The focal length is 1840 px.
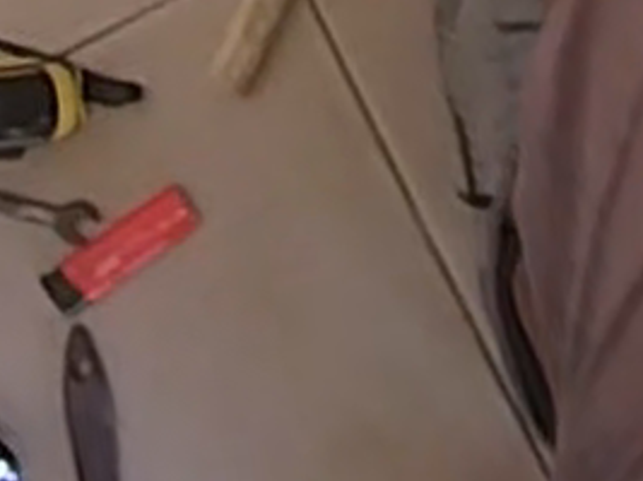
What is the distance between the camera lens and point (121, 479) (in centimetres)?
89.7

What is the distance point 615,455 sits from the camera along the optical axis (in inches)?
19.62

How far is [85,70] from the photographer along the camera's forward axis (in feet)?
2.937

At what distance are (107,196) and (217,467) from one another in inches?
5.70

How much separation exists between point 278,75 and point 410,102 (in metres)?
0.065

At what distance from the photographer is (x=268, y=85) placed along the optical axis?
0.884m

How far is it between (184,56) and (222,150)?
4.9 cm

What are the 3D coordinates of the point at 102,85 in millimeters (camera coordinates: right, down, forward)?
(-106, -75, 886)

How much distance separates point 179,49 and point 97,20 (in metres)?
0.044

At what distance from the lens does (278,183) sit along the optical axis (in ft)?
2.910

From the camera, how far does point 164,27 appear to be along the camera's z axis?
0.894 m

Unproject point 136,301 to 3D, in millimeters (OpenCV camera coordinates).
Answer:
(-91, 30, 894)

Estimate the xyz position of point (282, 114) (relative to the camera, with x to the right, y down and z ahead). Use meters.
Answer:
(-0.019, -0.061, 0.886)

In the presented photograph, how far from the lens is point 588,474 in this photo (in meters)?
0.512

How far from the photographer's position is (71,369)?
2.936 feet

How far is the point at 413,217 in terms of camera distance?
89.1 cm
